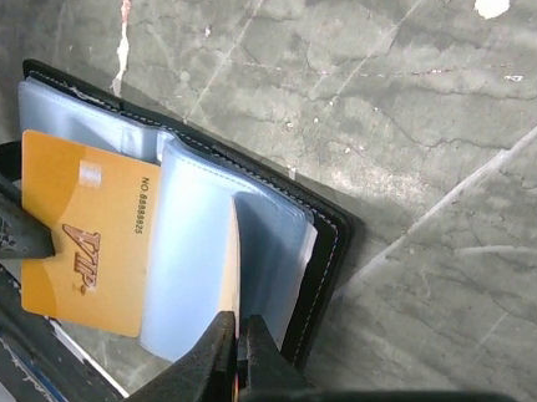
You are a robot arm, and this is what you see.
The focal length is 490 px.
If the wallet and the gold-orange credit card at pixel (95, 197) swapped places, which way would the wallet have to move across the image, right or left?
Left
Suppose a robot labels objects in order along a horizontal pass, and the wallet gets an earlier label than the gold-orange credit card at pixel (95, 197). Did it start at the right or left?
Right
